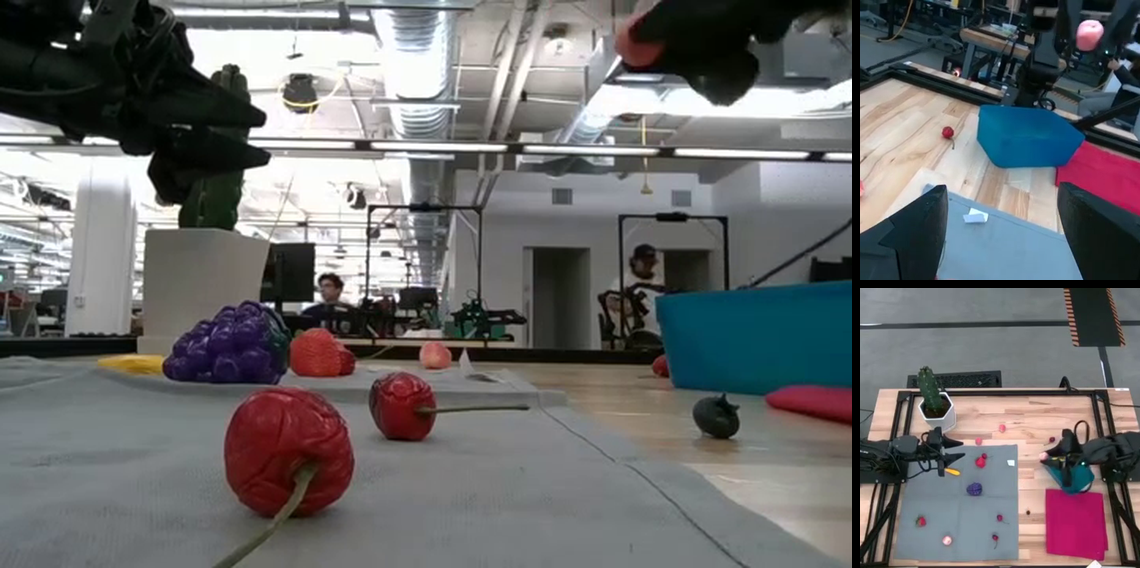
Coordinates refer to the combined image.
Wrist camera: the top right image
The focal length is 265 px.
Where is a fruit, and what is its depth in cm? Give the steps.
Position in the image: (1089, 35)
Endpoints: (1076, 35), (1102, 35)
Span in the image = 1102 - 1076 = 26 px
Actual span ≈ 2.8 cm
Depth = focal length * actual span / span in the image = 265 * 2.8 / 26 = 28.5 cm
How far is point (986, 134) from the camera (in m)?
0.490
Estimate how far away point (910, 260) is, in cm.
6.5
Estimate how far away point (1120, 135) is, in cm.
73.3
